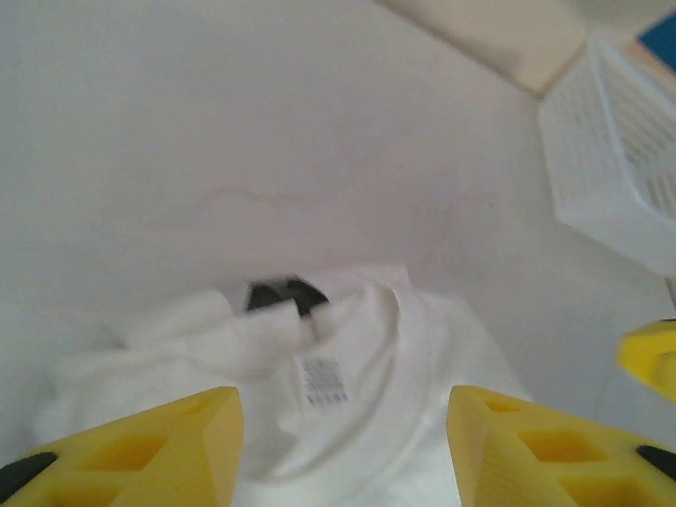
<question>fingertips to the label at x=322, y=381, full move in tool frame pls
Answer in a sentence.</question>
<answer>In the tool frame, the offset from the fingertips to the label at x=322, y=381 is 0.4 in to the left, 2.9 in down and 3.4 in forward.</answer>
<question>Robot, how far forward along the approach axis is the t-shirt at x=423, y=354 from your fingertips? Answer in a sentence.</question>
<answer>The remaining forward travel before the fingers are even with the t-shirt at x=423, y=354 is 4.9 in.</answer>
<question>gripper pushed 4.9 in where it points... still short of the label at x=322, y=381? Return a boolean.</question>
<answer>False</answer>
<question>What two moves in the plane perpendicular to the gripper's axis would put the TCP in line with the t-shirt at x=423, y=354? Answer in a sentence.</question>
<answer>Aligning the claw with the t-shirt at x=423, y=354 in the gripper's own frame takes 1.9 in to the right and 3.4 in down.</answer>
